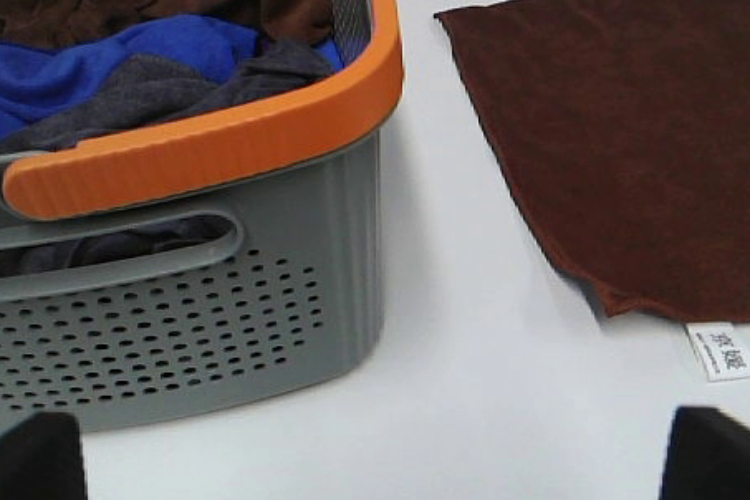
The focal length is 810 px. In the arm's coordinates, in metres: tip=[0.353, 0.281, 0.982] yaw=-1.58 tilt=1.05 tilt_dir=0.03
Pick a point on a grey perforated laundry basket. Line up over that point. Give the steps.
Grey perforated laundry basket: at (267, 310)
Spot straight below the gripper: below the image
Error right in the image ≈ -0.051 m
Error up in the image ≈ 0.156 m
Image right, in the arm's axes = (cos(yaw), sin(yaw)) = (cos(-1.58), sin(-1.58)) = (-0.009, -1.000)
Image up, in the arm's axes = (-sin(yaw), cos(yaw)) = (1.000, -0.009)
Move = error right * image right + error up * image up = -0.051 * (-0.009, -1.000) + 0.156 * (1.000, -0.009) = (0.156, 0.050) m
Target = tip + move = (0.353, 0.281) + (0.156, 0.050) = (0.509, 0.331) m
Length of the move = sqrt(0.156^2 + 0.050^2) = 0.164 m
Lined up to begin with (within 0.02 m)? 0.164 >= 0.02, so no
